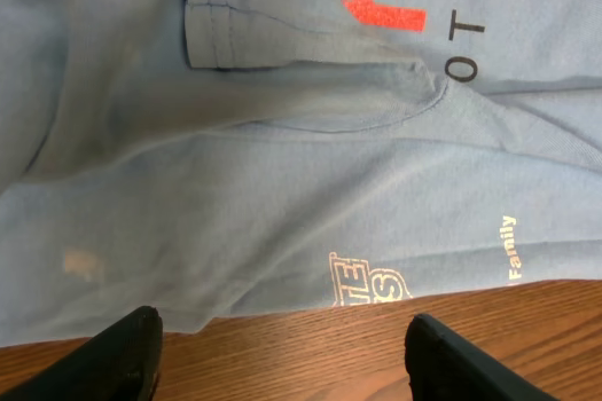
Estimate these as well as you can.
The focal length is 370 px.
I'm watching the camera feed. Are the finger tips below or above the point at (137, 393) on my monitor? above
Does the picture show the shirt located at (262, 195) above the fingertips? yes
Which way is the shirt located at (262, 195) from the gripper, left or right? left
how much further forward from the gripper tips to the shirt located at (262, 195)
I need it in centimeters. 7.6 centimetres
